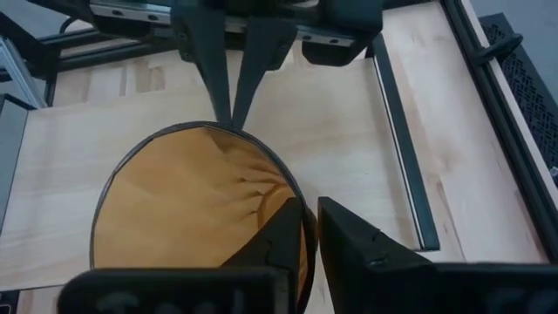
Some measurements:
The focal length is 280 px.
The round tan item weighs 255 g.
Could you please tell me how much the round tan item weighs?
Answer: It weighs 255 g.
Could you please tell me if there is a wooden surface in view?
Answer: Yes, there is a pale wooden surface in view.
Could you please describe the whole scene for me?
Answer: A round, tan, fabric-like item with a dark rim is over a pale wooden surface. Black gripper fingers reach its rim from the top and from the bottom of the view. Dark bars and frame parts are visible around the surface.
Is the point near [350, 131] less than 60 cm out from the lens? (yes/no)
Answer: Yes
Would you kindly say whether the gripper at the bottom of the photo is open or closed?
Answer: It looks closed on the rim of the round item.
